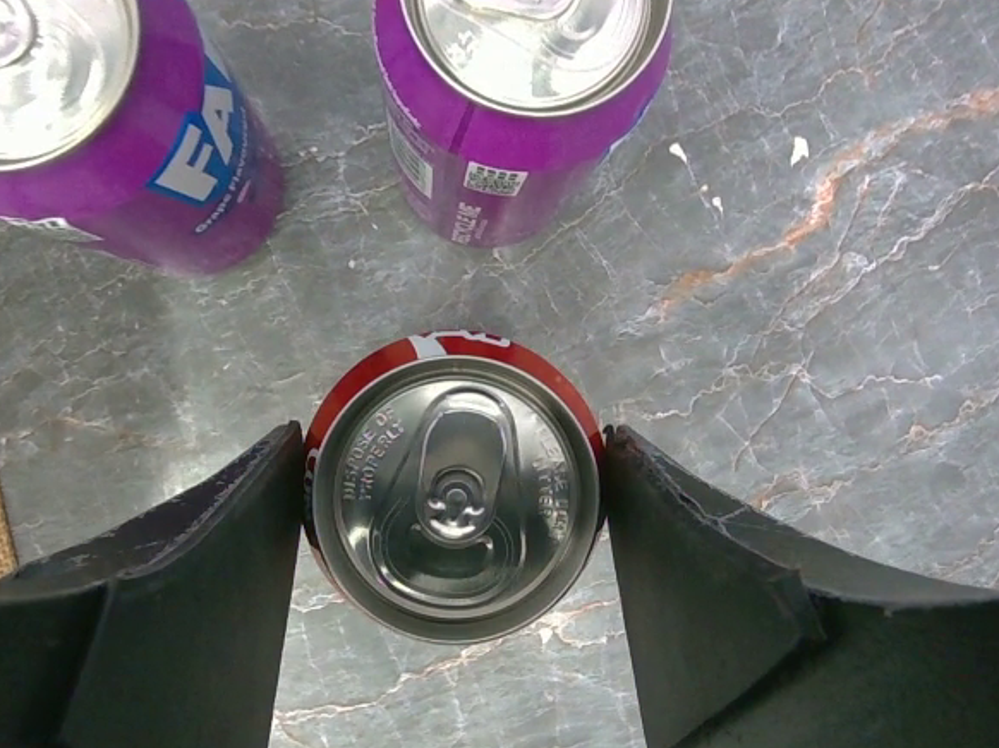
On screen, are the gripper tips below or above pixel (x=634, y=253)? below
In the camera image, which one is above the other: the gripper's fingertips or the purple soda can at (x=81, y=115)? the purple soda can at (x=81, y=115)
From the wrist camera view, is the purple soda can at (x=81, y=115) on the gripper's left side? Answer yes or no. yes
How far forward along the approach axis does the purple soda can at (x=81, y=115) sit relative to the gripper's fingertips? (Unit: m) 0.033 m
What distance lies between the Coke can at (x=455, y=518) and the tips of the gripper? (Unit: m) 0.028 m
